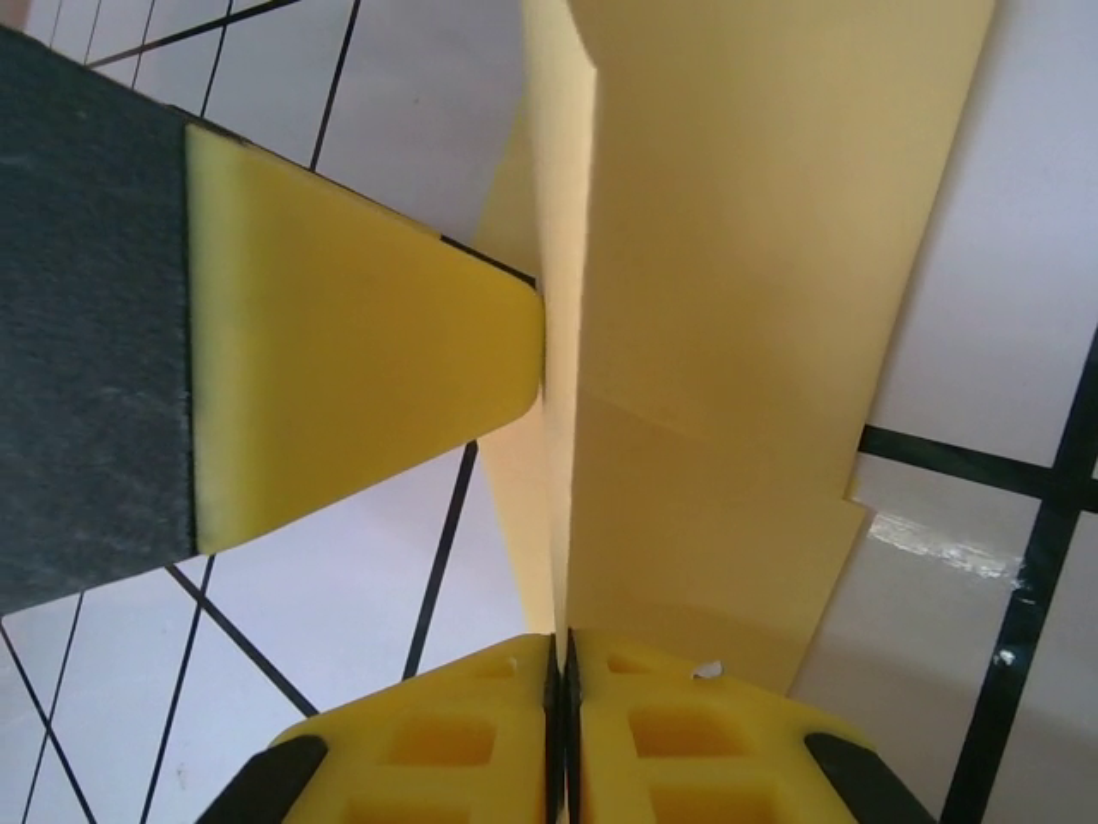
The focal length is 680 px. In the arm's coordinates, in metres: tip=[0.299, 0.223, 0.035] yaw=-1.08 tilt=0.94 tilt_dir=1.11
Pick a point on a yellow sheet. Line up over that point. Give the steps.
Yellow sheet: at (742, 155)
Going straight down, the gripper lands at: (651, 656)
Offset right in the image ≈ 0.024 m
Offset up in the image ≈ 0.081 m
Image right, in the arm's axes = (cos(yaw), sin(yaw)) = (cos(-1.08), sin(-1.08)) = (0.471, -0.882)
Image up, in the arm's axes = (-sin(yaw), cos(yaw)) = (0.882, 0.471)
Move = offset right * image right + offset up * image up = 0.024 * (0.471, -0.882) + 0.081 * (0.882, 0.471) = (0.083, 0.017) m
New position = tip + move = (0.299, 0.223) + (0.083, 0.017) = (0.382, 0.240) m
Length of the move = sqrt(0.083^2 + 0.017^2) = 0.085 m
Lined up to begin with (within 0.02 m)? 0.085 >= 0.02, so no
